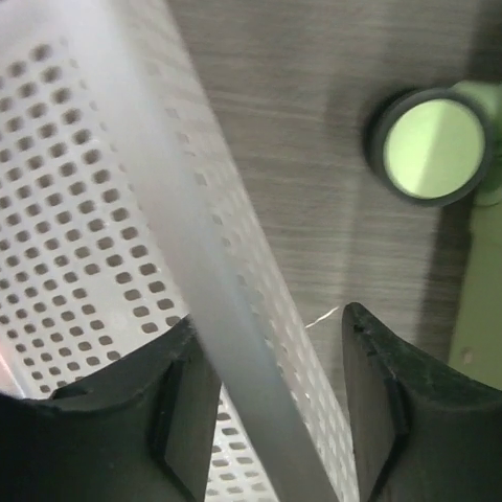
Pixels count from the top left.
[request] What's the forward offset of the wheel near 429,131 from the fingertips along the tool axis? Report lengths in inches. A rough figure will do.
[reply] About 4 in, forward only.
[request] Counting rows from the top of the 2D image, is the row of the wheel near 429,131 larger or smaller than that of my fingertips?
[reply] The row number is smaller for the wheel near 429,131.
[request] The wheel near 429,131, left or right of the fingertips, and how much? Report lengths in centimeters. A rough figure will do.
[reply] 7 cm to the right or so.
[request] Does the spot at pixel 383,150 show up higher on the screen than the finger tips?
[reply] Yes.
